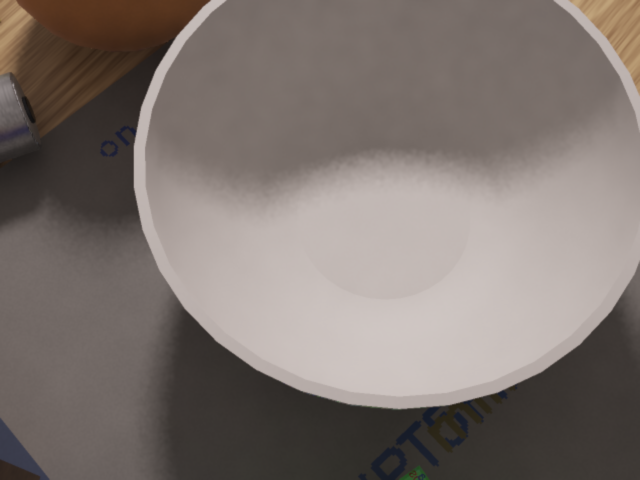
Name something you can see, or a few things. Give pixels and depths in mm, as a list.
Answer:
- bowl (392, 189): 298 mm

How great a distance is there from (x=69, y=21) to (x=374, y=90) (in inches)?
3.86

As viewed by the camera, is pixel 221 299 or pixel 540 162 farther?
pixel 540 162

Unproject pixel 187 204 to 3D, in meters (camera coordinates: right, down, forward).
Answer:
(-0.039, -0.010, 0.271)

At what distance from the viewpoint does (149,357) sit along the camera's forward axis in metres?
0.28

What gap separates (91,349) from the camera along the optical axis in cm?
28.4

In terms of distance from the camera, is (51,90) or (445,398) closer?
(445,398)

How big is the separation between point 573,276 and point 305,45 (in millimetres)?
110

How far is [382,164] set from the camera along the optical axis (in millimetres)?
301

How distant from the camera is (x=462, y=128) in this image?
11.92 inches

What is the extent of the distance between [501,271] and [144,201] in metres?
0.11

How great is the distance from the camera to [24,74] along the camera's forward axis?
0.32 meters

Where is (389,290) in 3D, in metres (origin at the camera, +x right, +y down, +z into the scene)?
(0.021, 0.016, 0.286)

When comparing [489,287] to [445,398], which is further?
[489,287]

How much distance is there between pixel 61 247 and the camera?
0.30m

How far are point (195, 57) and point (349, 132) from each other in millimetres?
60

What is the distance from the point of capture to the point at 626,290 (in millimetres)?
290

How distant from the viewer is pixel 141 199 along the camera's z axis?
0.805 ft
